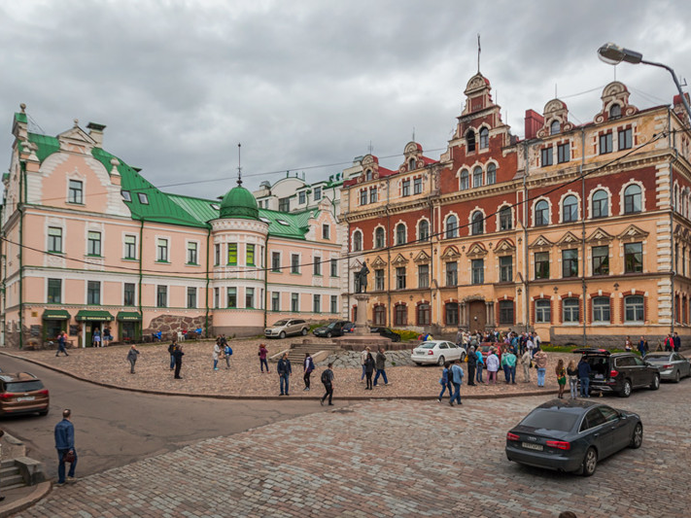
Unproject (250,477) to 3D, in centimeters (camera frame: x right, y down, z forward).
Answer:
(-203, 468, 1218)

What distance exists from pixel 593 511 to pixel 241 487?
6672 mm

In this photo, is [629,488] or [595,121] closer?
[629,488]

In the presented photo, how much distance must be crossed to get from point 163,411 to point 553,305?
33.2 metres

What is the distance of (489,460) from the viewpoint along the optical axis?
13.0m

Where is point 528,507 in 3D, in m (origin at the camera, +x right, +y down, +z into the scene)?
(3.24, 4.40, 9.98)

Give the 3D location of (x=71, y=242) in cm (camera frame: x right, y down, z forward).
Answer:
(-2146, -130, 4491)

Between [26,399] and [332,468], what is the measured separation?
468 inches

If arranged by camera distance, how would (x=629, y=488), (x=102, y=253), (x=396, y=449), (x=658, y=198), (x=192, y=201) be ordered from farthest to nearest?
(x=192, y=201)
(x=102, y=253)
(x=658, y=198)
(x=396, y=449)
(x=629, y=488)

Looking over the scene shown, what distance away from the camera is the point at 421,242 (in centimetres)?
5387

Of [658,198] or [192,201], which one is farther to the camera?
[192,201]

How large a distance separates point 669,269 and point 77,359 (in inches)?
1552

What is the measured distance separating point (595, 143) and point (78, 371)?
125 feet

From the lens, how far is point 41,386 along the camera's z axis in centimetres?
1951

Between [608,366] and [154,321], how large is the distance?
38.0m

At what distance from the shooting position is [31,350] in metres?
41.3

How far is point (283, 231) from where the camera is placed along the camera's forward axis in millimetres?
58890

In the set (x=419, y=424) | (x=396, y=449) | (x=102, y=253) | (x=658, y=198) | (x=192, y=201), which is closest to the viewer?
(x=396, y=449)

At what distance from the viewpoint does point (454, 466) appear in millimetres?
12486

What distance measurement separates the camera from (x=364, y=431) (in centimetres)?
1599

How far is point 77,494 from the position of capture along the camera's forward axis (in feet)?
38.9

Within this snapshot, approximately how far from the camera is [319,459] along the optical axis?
13.3 metres

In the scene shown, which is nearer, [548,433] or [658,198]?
[548,433]
